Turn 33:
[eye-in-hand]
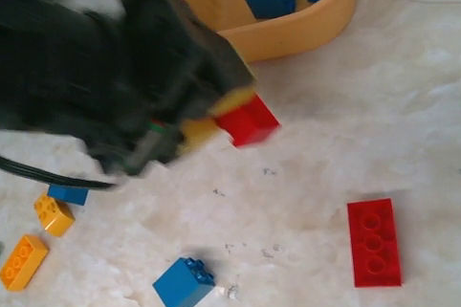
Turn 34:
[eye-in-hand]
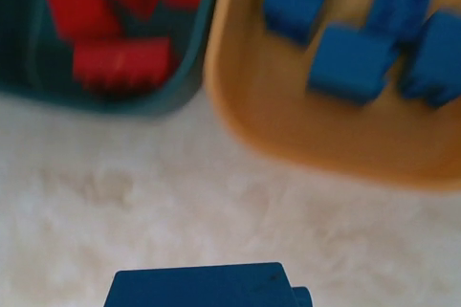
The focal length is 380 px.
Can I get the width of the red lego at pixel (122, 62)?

3.0 cm.

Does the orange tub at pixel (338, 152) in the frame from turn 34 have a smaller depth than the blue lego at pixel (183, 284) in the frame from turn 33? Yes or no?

Yes.

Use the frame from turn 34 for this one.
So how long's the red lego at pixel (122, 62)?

6.5 cm.

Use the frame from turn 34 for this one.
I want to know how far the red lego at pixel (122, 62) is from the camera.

23.6 cm.

